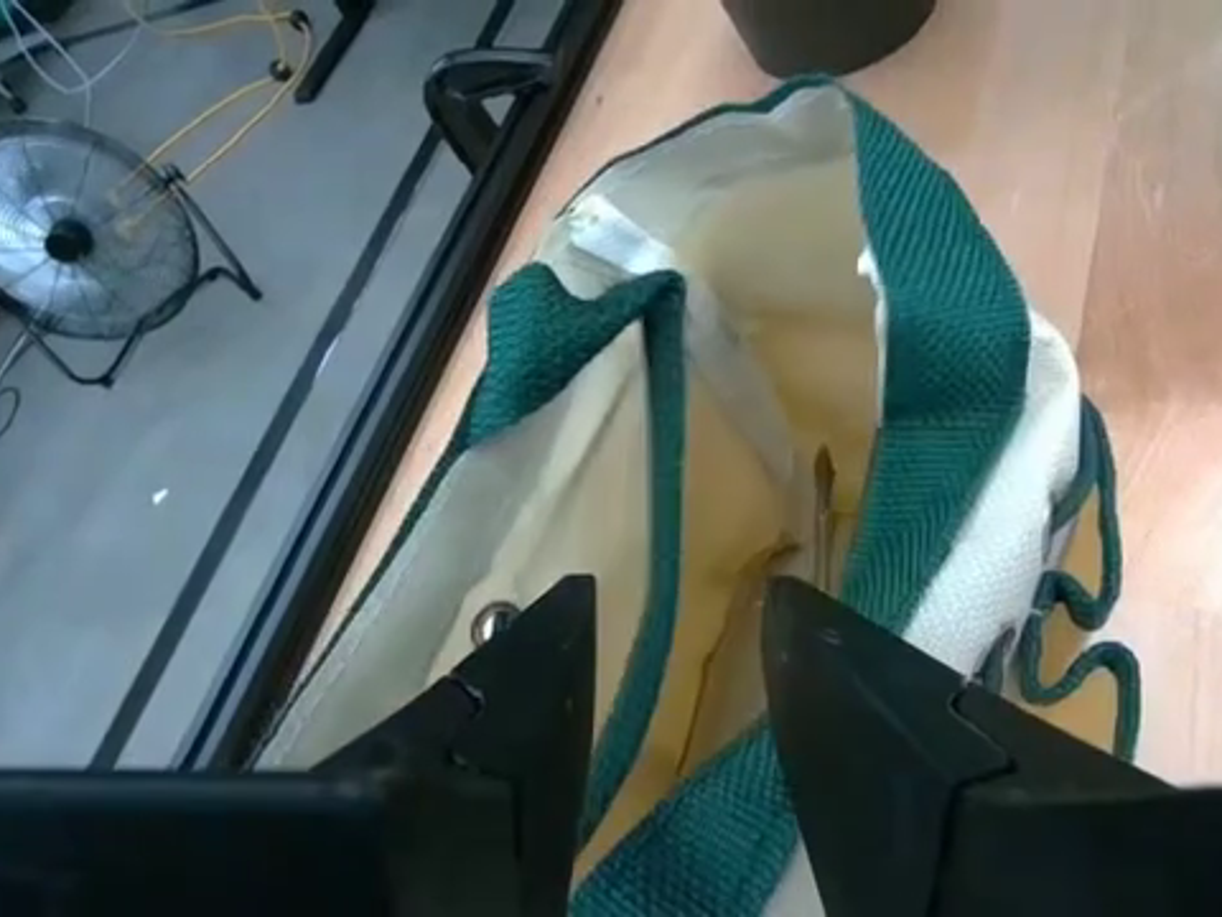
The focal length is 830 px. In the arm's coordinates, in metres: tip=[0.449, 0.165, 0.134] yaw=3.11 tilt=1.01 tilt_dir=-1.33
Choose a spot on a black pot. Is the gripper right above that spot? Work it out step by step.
Black pot: at (833, 42)
Spot straight below the gripper: (854, 816)
Error right in the image ≈ 0.048 m (as if seen from straight overhead; perspective puts the point's pixel left of the landing spot)
Error up in the image ≈ 0.283 m
Image right, in the arm's axes = (cos(yaw), sin(yaw)) = (cos(3.11), sin(3.11)) = (-1.000, 0.032)
Image up, in the arm's axes = (-sin(yaw), cos(yaw)) = (-0.032, -1.000)
Move = error right * image right + error up * image up = 0.048 * (-1.000, 0.032) + 0.283 * (-0.032, -1.000) = (-0.057, -0.281) m
New position = tip + move = (0.449, 0.165) + (-0.057, -0.281) = (0.392, -0.116) m
Length of the move = sqrt((-0.057)^2 + (-0.281)^2) = 0.287 m
Lined up (within 0.02 m)? 0.287 >= 0.02, so no
